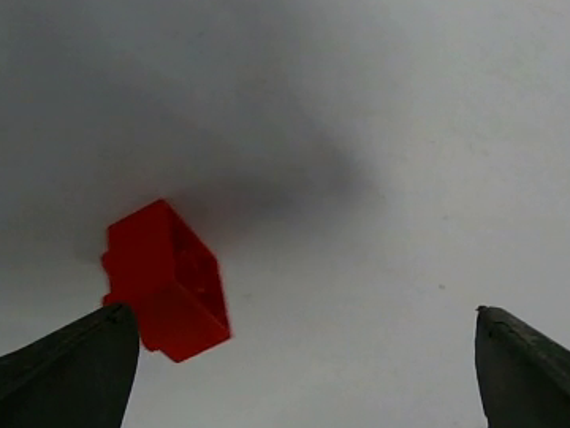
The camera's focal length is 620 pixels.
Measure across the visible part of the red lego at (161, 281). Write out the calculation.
Actual size ~ 4.5 cm
Edges: (112, 225), (216, 344)
Apparent size = sqrt((216 - 112)**2 + (344 - 225)**2) = 158 px
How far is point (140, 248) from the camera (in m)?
0.167
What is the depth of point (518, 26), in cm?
16.4
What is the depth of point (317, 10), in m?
0.147
